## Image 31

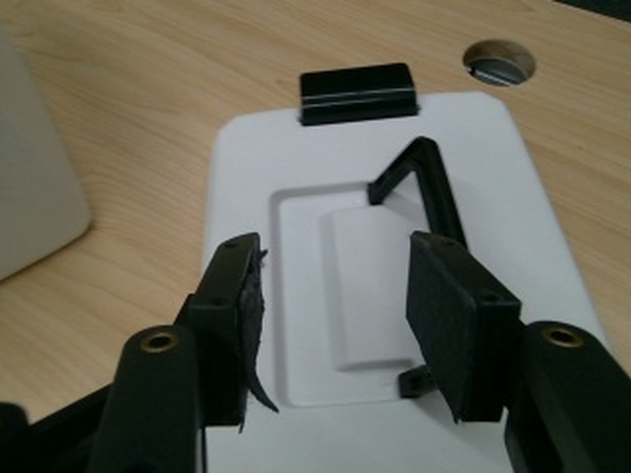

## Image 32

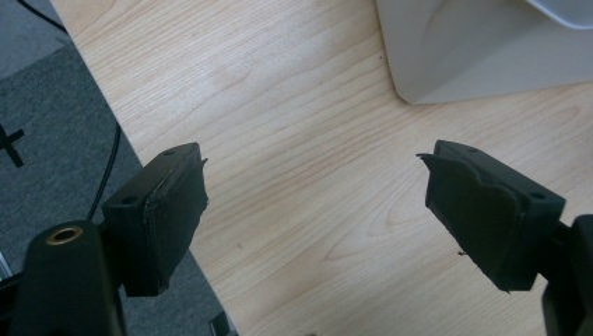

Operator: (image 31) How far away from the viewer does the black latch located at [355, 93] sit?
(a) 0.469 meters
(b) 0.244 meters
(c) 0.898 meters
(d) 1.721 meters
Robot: b
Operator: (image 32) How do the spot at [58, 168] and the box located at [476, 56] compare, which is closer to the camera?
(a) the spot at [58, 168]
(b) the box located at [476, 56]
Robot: b
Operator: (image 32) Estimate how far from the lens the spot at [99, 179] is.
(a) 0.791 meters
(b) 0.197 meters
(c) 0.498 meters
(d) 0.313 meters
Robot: a
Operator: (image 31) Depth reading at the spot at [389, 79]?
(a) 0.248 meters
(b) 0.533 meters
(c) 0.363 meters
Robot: a
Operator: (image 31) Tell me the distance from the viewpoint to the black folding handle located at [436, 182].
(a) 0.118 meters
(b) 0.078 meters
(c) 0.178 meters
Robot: c
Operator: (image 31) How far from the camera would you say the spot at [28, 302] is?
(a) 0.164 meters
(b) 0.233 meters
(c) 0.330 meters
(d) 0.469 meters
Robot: b
